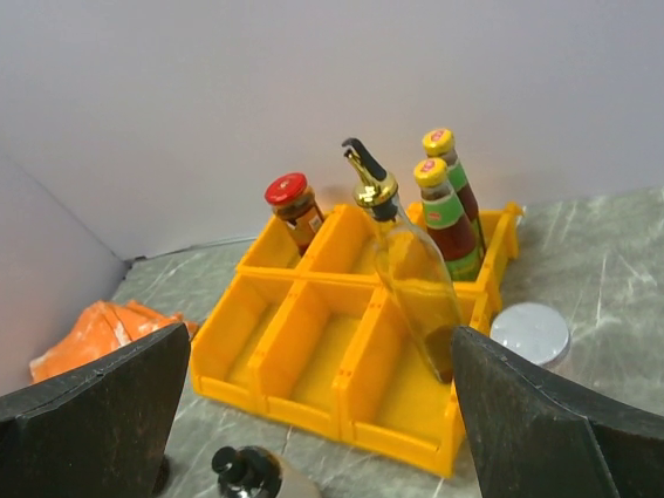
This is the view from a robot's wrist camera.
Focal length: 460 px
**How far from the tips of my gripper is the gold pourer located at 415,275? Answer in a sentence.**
The Euclidean distance from the gripper fingertips to the gold pourer located at 415,275 is 0.261m.

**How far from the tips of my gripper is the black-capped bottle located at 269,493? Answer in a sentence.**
The Euclidean distance from the gripper fingertips to the black-capped bottle located at 269,493 is 0.316m.

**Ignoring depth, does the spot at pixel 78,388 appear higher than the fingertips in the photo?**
No.

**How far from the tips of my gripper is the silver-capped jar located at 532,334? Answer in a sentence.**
The Euclidean distance from the gripper fingertips to the silver-capped jar located at 532,334 is 0.254m.

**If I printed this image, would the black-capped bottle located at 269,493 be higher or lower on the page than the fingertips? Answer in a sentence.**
The black-capped bottle located at 269,493 is lower in the image.

